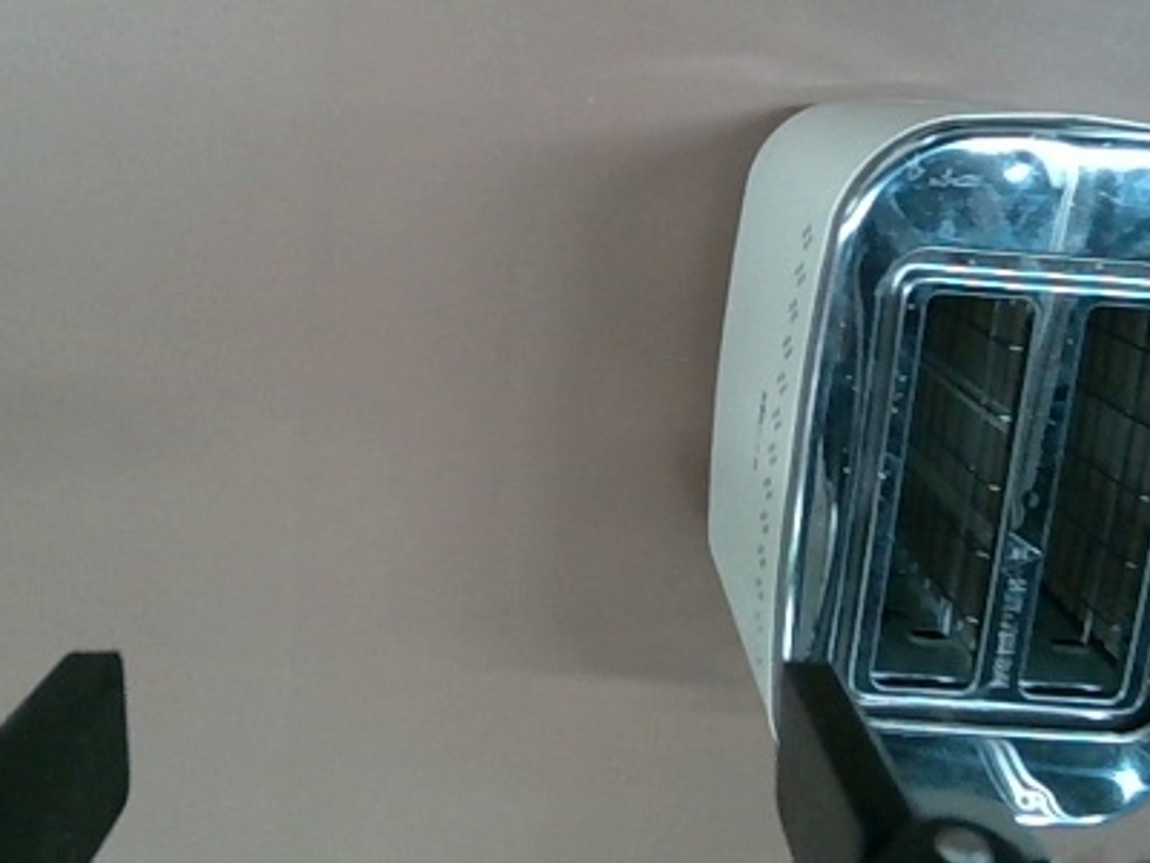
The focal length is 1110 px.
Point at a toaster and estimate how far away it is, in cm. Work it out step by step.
Location: (1002, 348)
Edges: (931, 791), (1035, 116)
Apparent size = √((1035 − 931)² + (791 − 116)²) = 683 px
Actual size ≈ 23.3 cm
Distance = focal length × actual size / apparent size = 1110 × 23.3 / 683 = 37.9 cm
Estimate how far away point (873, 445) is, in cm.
36.2
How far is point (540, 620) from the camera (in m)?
0.57
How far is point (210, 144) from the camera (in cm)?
52.3
